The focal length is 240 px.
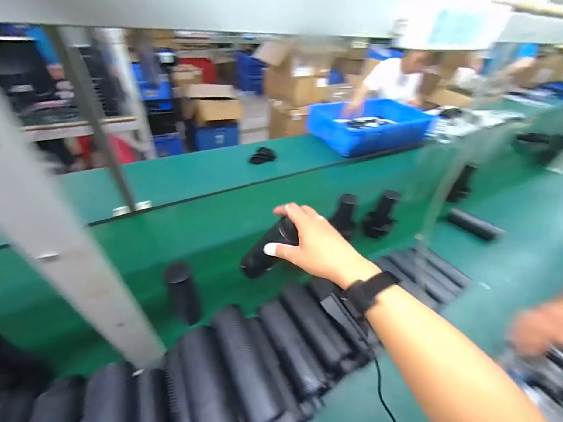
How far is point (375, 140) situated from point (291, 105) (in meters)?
1.534

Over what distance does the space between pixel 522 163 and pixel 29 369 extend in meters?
2.244

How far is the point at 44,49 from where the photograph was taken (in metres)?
1.094

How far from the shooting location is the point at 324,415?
441 mm

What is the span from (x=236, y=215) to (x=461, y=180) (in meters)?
0.880

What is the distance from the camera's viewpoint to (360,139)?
46.28 inches

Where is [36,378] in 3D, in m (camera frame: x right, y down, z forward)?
(-0.448, 0.305, 0.442)

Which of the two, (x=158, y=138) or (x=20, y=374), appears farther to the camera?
(x=158, y=138)

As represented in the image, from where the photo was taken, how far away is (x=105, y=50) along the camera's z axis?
3.659 ft

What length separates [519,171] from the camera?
1459 mm

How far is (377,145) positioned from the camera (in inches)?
49.62

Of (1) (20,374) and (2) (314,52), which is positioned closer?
(1) (20,374)

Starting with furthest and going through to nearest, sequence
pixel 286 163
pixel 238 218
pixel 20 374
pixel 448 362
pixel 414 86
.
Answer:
1. pixel 414 86
2. pixel 286 163
3. pixel 238 218
4. pixel 20 374
5. pixel 448 362

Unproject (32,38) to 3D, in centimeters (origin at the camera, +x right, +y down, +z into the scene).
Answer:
(-103.8, -71.6, 100.5)

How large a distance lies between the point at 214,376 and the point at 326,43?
2.745 metres

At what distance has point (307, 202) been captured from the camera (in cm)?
101.6

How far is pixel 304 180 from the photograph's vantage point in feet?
3.357

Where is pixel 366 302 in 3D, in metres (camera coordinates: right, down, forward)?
(0.103, 0.110, 0.291)

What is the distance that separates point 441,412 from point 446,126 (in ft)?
6.632

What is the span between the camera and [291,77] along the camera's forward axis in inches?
93.78

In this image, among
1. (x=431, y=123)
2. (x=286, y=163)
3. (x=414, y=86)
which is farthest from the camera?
(x=414, y=86)

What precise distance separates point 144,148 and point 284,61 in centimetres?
159.6

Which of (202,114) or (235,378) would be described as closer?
(235,378)
